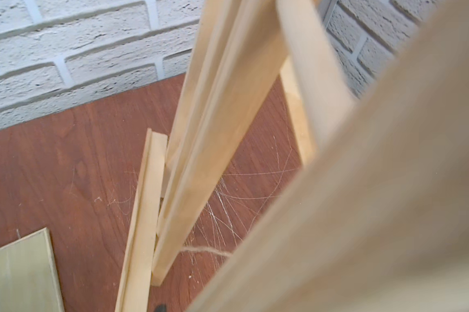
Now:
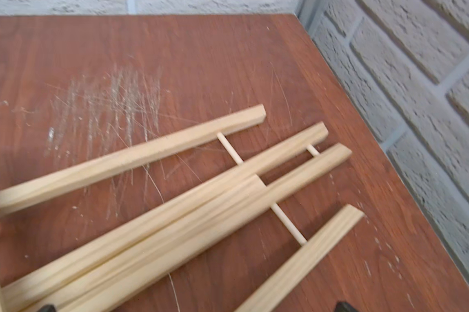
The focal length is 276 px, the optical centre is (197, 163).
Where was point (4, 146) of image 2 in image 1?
[116, 238]
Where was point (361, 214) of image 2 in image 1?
hidden
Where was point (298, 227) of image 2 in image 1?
hidden
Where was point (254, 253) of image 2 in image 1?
hidden
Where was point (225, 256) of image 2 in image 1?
hidden
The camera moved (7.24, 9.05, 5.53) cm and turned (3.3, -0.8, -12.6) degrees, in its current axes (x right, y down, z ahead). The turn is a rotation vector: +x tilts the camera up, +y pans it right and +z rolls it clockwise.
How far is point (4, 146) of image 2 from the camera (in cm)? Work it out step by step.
In image 1: (116, 238)
Lens distortion: small
Corrected for the turn = (116, 238) rotated by (-3.3, 0.8, 12.6) degrees = (103, 235)
Parallax in x = 103 - 4 = 99 px
Pixels from centre = 103 - 197 = -94 px
Depth = (focal length · move right - pixels from centre · move ahead) / parallax = (276 · 7.24 - (-94) · 5.53) / 99 = (1998.24 - (-519.82)) / 99 = 2518.06 / 99 = 25.4 cm
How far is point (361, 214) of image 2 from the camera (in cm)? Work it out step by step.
In image 1: hidden, so can't triangulate
Depth ≈ 25.0 cm
